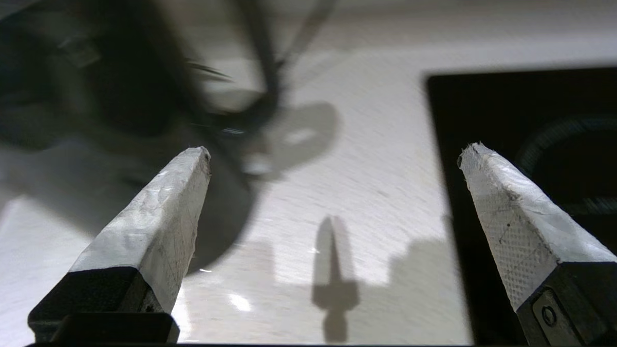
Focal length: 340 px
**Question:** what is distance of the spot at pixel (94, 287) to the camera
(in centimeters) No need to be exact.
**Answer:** 7 cm.

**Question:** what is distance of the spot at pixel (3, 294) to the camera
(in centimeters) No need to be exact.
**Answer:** 31 cm.

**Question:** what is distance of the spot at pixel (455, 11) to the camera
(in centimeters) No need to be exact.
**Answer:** 39 cm.

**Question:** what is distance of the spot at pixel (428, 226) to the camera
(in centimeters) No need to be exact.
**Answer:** 30 cm.

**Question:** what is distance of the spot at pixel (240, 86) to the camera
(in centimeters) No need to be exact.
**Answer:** 43 cm.

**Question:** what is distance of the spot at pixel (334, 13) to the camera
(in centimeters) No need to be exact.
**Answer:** 40 cm.

